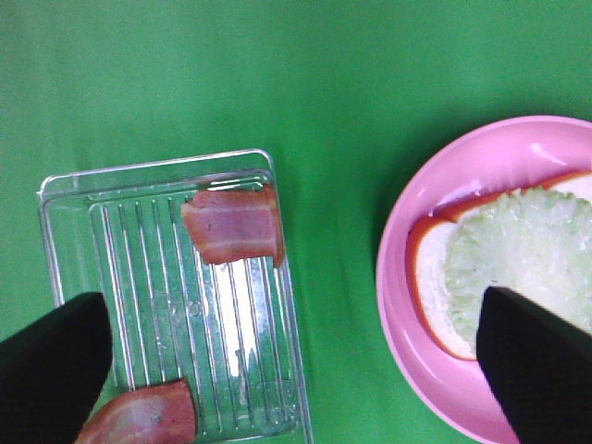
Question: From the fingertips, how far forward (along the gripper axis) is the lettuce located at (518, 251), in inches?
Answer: 6.1 inches.

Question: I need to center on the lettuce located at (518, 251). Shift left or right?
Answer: Right.

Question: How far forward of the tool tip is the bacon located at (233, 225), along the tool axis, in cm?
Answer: 17.6 centimeters.

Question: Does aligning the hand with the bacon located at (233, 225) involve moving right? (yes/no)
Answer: No.

